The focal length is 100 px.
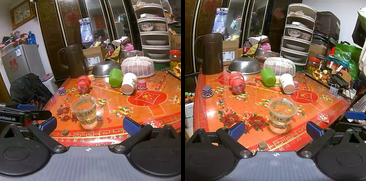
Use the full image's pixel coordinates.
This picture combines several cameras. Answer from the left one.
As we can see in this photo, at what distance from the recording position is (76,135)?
0.284m

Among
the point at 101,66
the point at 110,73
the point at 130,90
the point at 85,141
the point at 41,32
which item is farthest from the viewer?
the point at 41,32

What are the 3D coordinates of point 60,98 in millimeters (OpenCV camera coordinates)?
(-160, 44, 529)

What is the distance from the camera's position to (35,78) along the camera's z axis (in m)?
1.191

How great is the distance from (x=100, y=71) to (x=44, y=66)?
64.77 inches

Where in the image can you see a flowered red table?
(160, 111)

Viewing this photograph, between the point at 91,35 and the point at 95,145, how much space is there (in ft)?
4.138

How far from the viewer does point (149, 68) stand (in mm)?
516

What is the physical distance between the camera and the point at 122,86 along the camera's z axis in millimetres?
404

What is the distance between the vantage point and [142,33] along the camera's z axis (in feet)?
1.938

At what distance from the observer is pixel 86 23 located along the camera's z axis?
45.25 inches

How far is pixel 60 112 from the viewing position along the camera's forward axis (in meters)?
0.415

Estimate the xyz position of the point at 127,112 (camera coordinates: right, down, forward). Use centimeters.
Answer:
(12.5, 7.2, 32.8)

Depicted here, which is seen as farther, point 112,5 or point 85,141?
point 112,5

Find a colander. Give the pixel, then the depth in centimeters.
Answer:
(103,68), 70.1 centimeters

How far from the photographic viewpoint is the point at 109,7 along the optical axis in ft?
3.429

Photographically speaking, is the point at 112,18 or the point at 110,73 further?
the point at 112,18

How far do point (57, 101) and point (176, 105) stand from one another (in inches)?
20.90

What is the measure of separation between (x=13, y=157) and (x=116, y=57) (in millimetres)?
908

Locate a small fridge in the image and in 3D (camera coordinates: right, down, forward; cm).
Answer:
(22, 60), at (-103.9, -45.4, 128.2)
